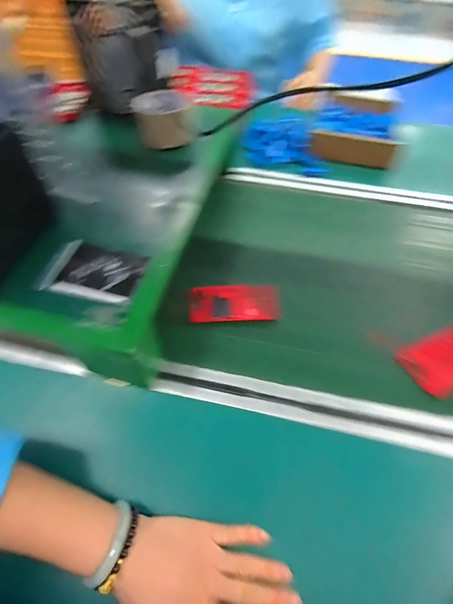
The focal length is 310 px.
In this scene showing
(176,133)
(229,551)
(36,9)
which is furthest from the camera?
(36,9)

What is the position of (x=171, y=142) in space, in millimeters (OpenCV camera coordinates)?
(-86, -247, 482)

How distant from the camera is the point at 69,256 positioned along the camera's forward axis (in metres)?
0.362

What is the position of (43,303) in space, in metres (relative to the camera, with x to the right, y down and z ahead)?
(-0.191, 0.001, 0.325)

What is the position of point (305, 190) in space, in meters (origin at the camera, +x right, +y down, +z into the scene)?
(0.163, -0.232, 0.646)

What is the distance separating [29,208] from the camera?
0.400 metres

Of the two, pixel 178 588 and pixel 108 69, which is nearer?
pixel 178 588

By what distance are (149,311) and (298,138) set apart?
54.4 centimetres

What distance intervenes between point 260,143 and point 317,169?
136 mm

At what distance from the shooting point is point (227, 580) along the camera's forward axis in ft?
0.910

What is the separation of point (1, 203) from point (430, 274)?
74.7 cm

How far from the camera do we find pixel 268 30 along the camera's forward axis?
33.17 inches

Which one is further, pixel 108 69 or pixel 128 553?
pixel 108 69

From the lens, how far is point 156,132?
46.7 cm

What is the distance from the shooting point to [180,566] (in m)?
0.275

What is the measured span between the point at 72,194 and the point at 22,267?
0.127m

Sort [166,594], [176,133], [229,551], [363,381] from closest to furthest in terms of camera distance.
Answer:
1. [166,594]
2. [229,551]
3. [363,381]
4. [176,133]

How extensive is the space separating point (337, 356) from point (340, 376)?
0.095ft

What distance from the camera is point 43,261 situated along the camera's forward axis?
1.191ft

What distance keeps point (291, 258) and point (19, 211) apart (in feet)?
1.365

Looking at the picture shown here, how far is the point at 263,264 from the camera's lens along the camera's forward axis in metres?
0.566

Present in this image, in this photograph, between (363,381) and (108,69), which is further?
(108,69)

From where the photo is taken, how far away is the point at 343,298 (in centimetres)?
56.4
